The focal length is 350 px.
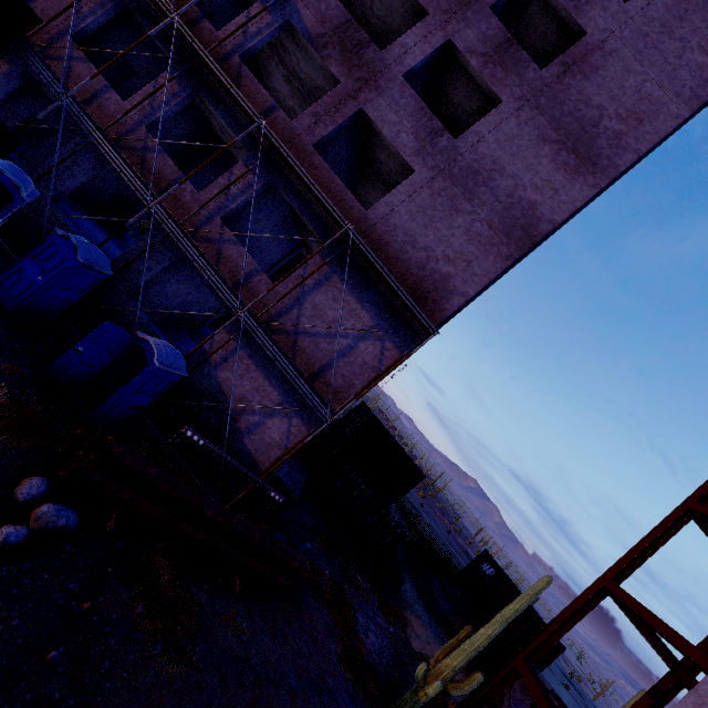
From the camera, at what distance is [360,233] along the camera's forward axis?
474 inches

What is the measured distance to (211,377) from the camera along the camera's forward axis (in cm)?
1170

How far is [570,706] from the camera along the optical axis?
63.5 metres

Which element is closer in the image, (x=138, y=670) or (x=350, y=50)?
(x=138, y=670)

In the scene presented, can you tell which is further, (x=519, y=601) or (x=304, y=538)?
(x=304, y=538)

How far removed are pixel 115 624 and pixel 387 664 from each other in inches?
429

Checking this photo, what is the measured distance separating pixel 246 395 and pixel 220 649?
21.4 feet

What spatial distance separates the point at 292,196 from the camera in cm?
1201

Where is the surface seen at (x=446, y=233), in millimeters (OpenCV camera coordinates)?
(3164, -4111, 12125)

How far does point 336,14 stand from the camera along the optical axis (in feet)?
40.3

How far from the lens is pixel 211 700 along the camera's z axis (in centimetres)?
628

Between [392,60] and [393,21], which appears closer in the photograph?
[392,60]

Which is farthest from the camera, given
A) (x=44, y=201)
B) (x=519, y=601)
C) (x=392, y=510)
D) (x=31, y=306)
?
(x=392, y=510)

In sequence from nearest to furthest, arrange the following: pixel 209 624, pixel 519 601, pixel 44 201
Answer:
pixel 209 624 < pixel 519 601 < pixel 44 201

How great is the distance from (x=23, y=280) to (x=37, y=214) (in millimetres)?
4354

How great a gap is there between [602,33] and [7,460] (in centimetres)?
2090

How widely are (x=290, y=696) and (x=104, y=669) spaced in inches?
179

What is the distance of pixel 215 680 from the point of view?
6.60m

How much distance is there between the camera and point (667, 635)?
966 cm

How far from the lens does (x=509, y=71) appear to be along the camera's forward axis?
40.7 ft

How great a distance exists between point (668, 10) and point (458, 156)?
9.42 m

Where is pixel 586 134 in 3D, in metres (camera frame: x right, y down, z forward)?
(8.16, -7.70, 12.41)

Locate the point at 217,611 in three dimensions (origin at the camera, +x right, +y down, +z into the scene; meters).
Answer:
(-3.01, 5.67, 7.80)
